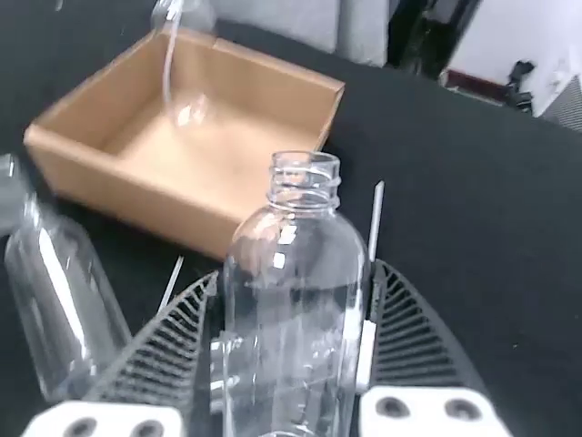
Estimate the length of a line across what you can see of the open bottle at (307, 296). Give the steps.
Actual size ≈ 4.1 cm
Opposite edges: (224, 290), (362, 301)
Size in the image = √((362 - 224)² + (301 - 290)²) = 138 px
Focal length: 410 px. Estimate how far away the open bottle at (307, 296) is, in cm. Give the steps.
Distance from the camera = focal length × actual size / size in the image = 410 × 4.1 / 138 = 12.2 cm
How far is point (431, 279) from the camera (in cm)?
27.2
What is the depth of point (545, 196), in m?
0.337
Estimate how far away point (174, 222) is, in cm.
24.2
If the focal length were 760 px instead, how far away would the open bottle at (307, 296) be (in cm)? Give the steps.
Distance from the camera = focal length × actual size / size in the image = 760 × 4.1 / 138 = 22.6 cm
